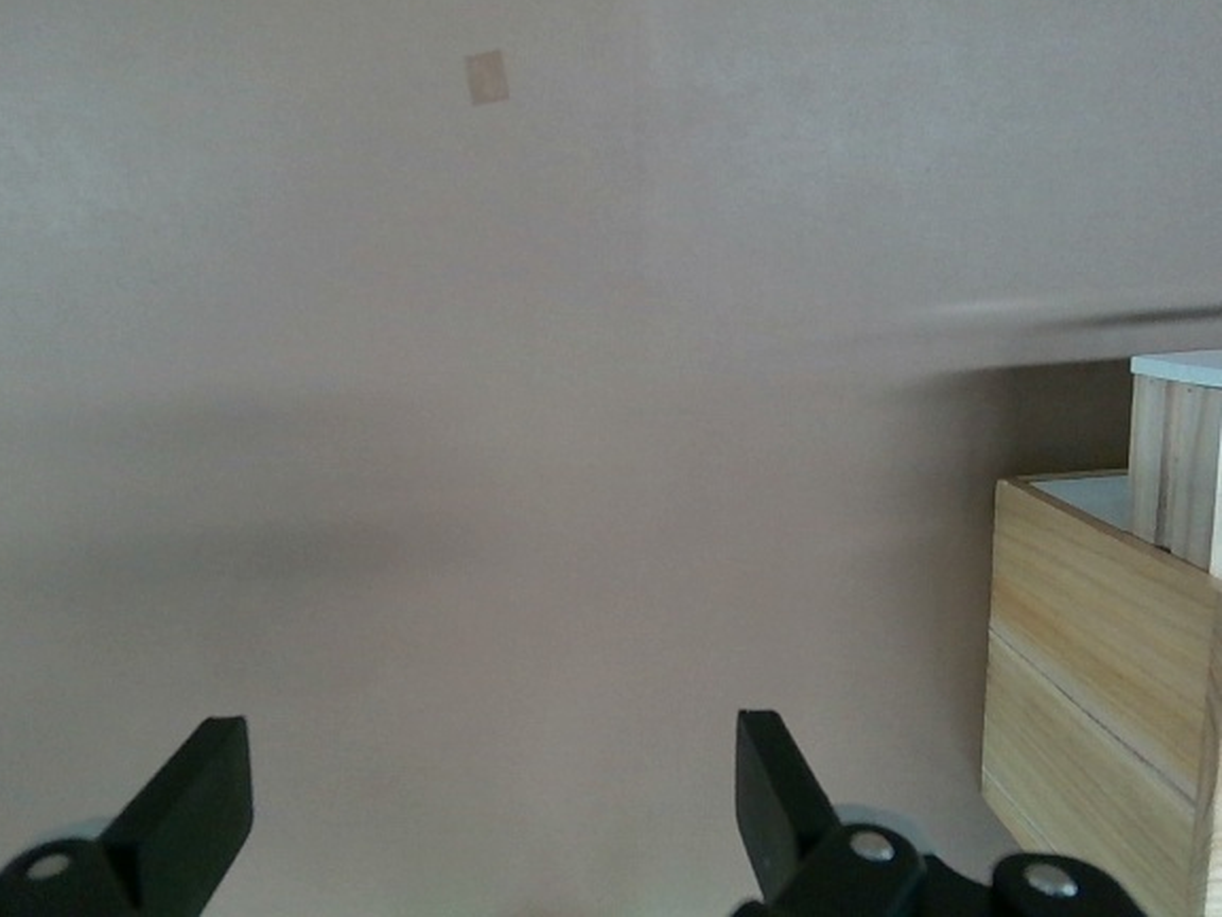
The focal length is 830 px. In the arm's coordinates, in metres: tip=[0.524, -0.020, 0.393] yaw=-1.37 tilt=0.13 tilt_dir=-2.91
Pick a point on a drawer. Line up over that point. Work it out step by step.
Drawer: pixel (1178, 459)
Where the gripper would land: (531, 378)
Offset right in the image ~ 0.337 m
Offset up in the image ~ -0.025 m
Image right, in the arm's axes = (cos(yaw), sin(yaw)) = (cos(-1.37), sin(-1.37)) = (0.199, -0.980)
Image up, in the arm's axes = (-sin(yaw), cos(yaw)) = (0.980, 0.199)
Move = offset right * image right + offset up * image up = 0.337 * (0.199, -0.980) + (-0.025) * (0.980, 0.199) = (0.043, -0.335) m
New position = tip + move = (0.524, -0.020) + (0.043, -0.335) = (0.567, -0.355) m
Distance to move = sqrt(0.043**2 + (-0.335)**2) = 0.338 m
Already lined up (within 0.02 m)? 0.338 >= 0.02, so no
